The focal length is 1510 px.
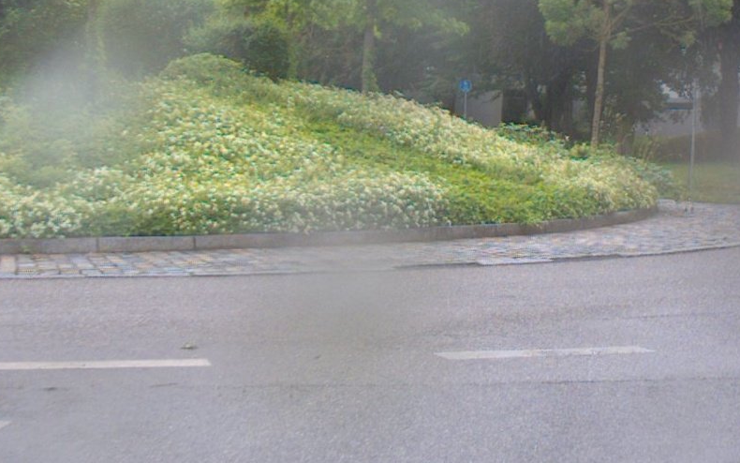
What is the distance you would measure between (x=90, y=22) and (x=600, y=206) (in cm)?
823

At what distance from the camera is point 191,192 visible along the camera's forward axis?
16.6 m

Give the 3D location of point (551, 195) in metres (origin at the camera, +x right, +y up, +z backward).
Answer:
(2.35, 0.45, -19.54)

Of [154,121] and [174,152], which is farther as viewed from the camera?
[154,121]

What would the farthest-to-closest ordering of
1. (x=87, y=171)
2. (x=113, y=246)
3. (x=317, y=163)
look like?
1. (x=317, y=163)
2. (x=87, y=171)
3. (x=113, y=246)

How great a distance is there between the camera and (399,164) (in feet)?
65.6

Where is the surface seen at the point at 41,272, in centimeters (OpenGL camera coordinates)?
(-297, -34, -1403)

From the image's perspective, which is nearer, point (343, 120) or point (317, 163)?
point (317, 163)

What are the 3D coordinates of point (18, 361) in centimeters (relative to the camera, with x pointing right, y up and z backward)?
(-204, -71, -905)

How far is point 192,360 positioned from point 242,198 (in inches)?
304

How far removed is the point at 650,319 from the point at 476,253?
14.3 ft

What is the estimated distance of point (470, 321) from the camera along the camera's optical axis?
11.2 metres

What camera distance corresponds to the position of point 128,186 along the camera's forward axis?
56.3ft

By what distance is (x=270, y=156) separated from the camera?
18805 mm

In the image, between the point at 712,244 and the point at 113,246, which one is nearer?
the point at 113,246

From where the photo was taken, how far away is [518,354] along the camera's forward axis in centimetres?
958

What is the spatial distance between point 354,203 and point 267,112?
13.0 feet

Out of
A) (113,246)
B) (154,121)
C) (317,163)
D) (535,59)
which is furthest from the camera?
(535,59)

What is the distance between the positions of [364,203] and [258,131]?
122 inches

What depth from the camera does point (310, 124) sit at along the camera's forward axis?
2142cm

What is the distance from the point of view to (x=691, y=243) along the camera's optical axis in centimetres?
1812

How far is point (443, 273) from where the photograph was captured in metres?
14.4

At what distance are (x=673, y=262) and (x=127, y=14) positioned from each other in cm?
1314
